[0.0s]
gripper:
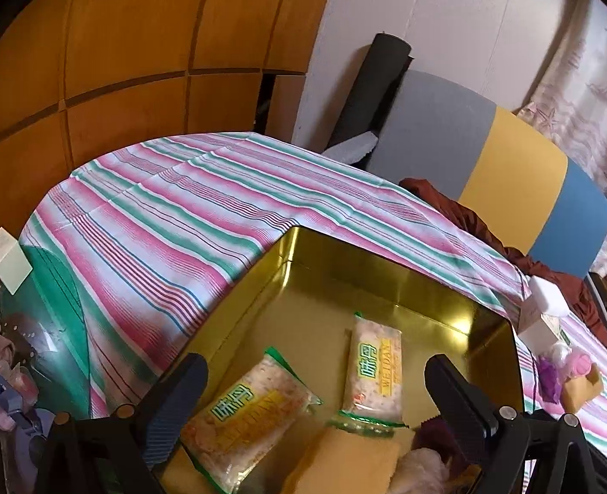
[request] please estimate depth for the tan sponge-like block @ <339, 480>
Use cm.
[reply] That's 10.6 centimeters.
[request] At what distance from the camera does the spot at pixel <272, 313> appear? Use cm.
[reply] I'd estimate 24.3 centimeters.
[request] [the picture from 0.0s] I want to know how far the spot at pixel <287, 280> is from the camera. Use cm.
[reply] It's 27.9 centimeters away.
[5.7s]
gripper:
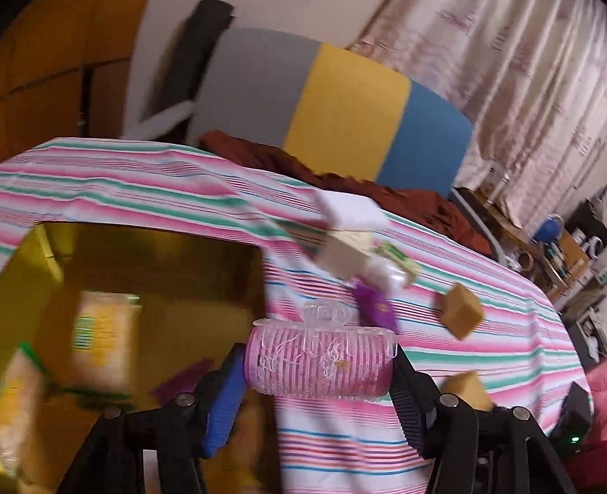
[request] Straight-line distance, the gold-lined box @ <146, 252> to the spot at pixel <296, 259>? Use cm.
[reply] I'd say 16.9 centimeters.
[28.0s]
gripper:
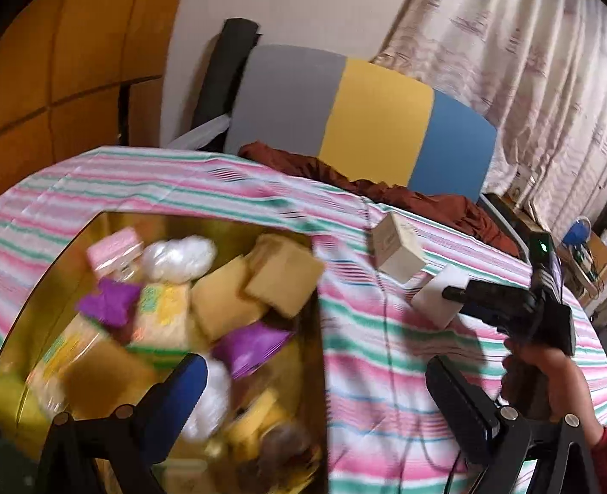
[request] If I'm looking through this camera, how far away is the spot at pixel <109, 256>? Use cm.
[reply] I'd estimate 23.6 centimeters.
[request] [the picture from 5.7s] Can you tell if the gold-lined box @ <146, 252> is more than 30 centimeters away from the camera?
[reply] Nope.
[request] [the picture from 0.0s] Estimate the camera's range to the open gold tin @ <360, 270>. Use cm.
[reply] It's 27.6 centimeters away.
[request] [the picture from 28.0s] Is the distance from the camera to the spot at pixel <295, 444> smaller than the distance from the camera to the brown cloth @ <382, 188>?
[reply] Yep.
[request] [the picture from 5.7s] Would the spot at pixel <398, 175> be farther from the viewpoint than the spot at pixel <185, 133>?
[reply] Yep.
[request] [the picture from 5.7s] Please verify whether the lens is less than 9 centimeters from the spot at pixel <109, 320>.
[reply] Nope.
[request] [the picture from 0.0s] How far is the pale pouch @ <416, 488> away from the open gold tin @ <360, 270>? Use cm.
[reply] Approximately 21.6 centimeters.
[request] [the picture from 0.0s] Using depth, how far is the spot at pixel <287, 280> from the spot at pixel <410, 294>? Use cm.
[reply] They're about 13.5 centimeters apart.
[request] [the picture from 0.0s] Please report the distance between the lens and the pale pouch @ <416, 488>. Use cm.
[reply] That's 10.5 centimeters.
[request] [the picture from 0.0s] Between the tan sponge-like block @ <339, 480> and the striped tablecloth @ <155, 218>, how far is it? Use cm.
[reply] It's about 35.1 centimeters.
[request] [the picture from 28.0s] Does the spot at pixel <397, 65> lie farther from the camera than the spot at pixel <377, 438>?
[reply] Yep.
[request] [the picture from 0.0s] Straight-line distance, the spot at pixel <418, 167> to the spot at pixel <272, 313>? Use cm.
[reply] Around 88.0 centimeters.
